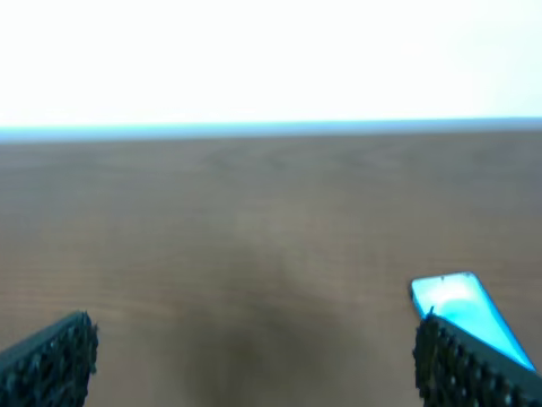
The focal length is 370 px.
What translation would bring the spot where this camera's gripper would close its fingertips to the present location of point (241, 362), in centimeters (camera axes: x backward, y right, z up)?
(-23.9, -2.4, -11.1)

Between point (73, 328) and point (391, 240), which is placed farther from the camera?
point (391, 240)

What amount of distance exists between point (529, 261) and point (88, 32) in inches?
24.90

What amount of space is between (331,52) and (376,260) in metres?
0.310

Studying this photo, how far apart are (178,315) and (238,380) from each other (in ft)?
0.289

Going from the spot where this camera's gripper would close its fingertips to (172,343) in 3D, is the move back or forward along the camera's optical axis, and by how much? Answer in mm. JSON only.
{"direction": "forward", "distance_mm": 249}

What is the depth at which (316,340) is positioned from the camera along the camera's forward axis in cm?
35.0

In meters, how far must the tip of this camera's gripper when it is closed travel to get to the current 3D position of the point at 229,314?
0.285

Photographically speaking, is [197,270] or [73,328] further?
[197,270]

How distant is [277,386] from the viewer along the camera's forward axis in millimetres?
319

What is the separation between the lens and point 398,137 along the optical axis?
0.595 meters

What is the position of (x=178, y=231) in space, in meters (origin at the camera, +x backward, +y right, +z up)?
(-0.445, -0.113, -0.034)

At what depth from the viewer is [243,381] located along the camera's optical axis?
32.2cm

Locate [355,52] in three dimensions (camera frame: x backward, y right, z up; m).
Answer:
(-0.540, 0.123, 0.221)

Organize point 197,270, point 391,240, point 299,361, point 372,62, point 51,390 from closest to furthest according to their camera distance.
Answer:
point 51,390 → point 299,361 → point 197,270 → point 391,240 → point 372,62

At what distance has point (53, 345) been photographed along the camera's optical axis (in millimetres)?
75

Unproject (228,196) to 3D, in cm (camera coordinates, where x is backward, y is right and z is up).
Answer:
(-49.2, -5.7, 1.0)

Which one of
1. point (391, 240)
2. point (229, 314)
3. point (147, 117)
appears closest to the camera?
point (229, 314)

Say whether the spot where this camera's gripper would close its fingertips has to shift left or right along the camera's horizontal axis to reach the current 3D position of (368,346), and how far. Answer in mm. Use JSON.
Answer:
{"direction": "right", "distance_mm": 96}

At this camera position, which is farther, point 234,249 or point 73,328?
point 234,249

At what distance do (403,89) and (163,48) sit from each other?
0.373 meters

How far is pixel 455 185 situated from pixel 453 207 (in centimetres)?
4.5

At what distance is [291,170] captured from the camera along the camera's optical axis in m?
0.532

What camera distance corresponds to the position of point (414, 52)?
54.4cm

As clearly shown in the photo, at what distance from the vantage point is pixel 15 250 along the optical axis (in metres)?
0.418

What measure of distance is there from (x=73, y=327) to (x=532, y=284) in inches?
18.13

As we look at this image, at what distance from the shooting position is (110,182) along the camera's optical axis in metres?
0.506
